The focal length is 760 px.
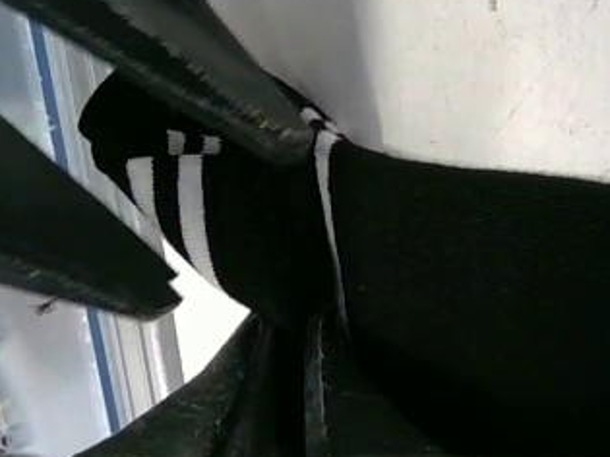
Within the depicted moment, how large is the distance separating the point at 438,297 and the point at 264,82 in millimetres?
43

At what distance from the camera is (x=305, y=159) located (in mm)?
132

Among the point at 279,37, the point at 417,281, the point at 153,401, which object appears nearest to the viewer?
the point at 417,281

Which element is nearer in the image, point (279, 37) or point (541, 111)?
point (541, 111)

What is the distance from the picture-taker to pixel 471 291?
0.112m

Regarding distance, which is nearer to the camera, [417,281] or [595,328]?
[595,328]

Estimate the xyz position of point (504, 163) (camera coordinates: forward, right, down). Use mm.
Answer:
(105, 28, -9)

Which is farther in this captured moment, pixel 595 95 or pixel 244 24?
pixel 244 24

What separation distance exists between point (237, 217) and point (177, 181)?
12 mm

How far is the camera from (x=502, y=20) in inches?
3.91

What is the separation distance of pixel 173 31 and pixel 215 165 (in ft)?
0.096

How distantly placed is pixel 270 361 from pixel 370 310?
0.064ft

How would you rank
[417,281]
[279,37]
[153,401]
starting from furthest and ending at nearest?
[153,401], [279,37], [417,281]

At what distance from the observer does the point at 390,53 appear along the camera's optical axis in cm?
12.0

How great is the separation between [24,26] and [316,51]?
192 millimetres

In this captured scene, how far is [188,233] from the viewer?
0.434 ft

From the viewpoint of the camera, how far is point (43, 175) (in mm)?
137

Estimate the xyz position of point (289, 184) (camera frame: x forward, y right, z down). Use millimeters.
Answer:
(132, -3, -8)

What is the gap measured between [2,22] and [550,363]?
29.0cm

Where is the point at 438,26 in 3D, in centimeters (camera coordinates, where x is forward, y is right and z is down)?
(11.0, 1.9, -2.9)

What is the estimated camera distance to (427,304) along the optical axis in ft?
0.397

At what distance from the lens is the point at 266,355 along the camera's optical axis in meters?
0.128

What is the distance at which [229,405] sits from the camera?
0.097 metres
